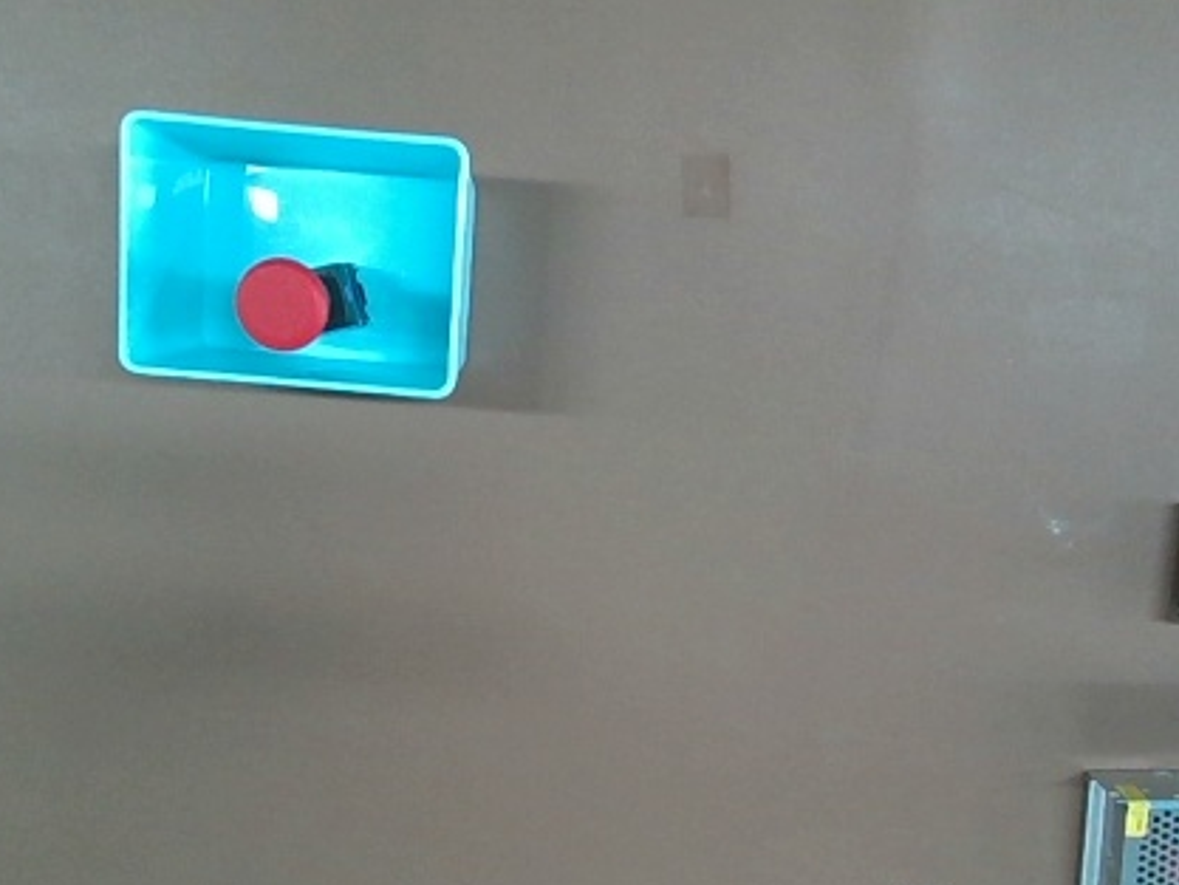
Question: What's the distance to the red button from the camera position? Reply in plain English.
Answer: The z-distance from the camera to the red button is 45.9 cm.

Question: How wide is the red button, so I know how far to open the claw? Reply in plain English.
Answer: The true width of the red button is 3.9 cm.

